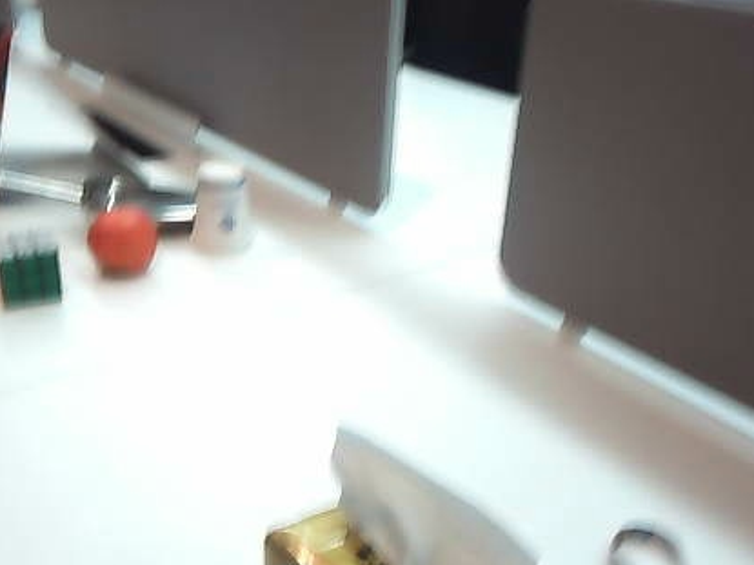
Q: How much is the width of the red ball at pixel (122,235), in mm? Return JSON.
A: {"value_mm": 72}
